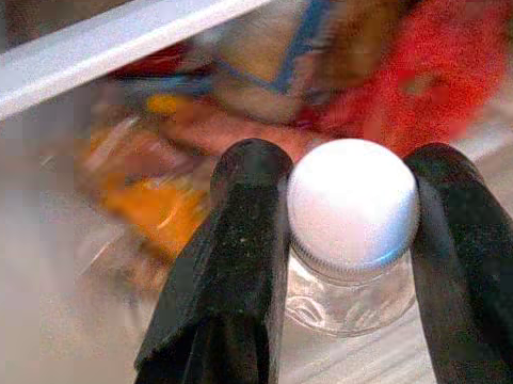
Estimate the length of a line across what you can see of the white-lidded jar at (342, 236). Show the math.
Physical size ≈ 2.2 cm
Endpoints: (292, 236), (411, 237)
Apparent size = √((411 - 292)² + (237 - 236)²) = 119 px
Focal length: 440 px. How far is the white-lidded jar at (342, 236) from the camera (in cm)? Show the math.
Distance = focal length · physical size / apparent size = 440 · 2.2 / 119 = 8.1 cm
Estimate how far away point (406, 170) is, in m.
0.089
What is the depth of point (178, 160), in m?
0.338
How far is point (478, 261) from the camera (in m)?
0.062
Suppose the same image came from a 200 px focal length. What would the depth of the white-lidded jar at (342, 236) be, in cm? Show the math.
Distance = focal length · physical size / apparent size = 200 · 2.2 / 119 = 3.7 cm
